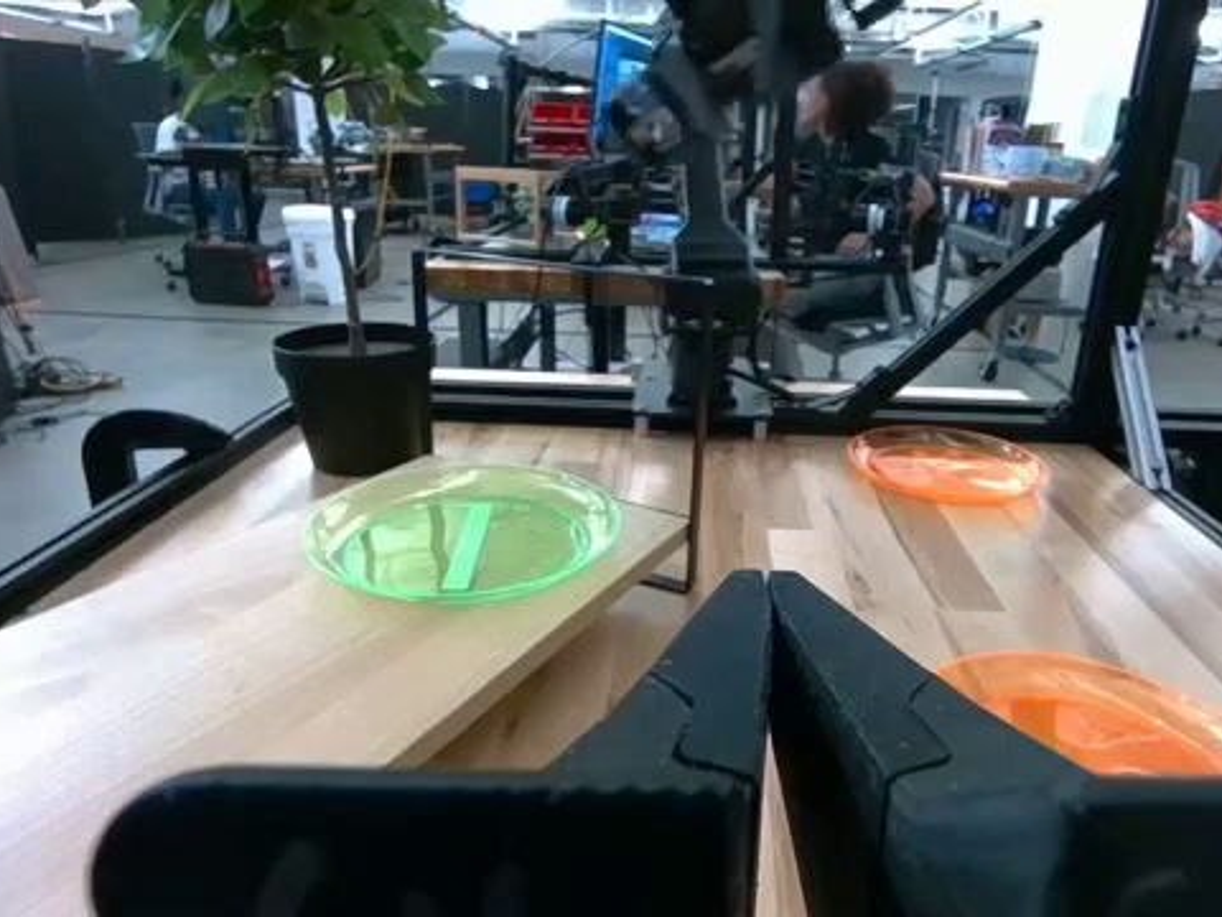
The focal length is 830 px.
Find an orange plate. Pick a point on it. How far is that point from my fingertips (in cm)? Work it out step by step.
Where the fingertips would meet: pixel (774, 610), depth ≈ 11.0 cm
Orange plate: pixel (933, 462), depth ≈ 69.6 cm
Ahead = object depth - fingertip depth = 69.6 - 11.0 = 58.6 cm
Right of the fingertips ≈ 18.8 cm
Down from the fingertips ≈ -2.2 cm
Distance = √(ahead² + right² + down²) = √(58.6² + 18.8² + (-2.2)²) = 61.6 cm
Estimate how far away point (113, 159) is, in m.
4.929
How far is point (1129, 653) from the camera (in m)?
0.445
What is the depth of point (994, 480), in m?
0.663
